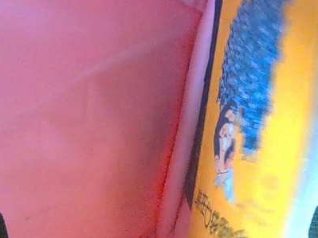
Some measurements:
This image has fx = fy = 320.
the spot at (x=6, y=116) camera depth = 21.8 centimetres.
the spot at (x=48, y=135) → the spot at (x=31, y=175) length = 3.2 centimetres.
the spot at (x=23, y=189) distance from viewpoint = 22.7 centimetres.
